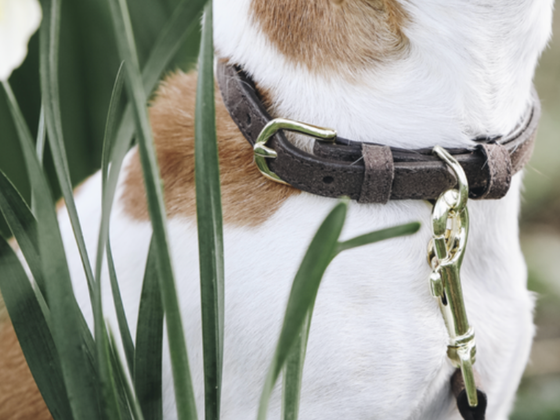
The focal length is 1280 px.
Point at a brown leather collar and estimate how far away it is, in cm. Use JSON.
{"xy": [376, 158], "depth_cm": 41.9}
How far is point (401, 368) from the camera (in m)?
0.428
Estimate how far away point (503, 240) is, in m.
0.467
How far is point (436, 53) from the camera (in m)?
0.439
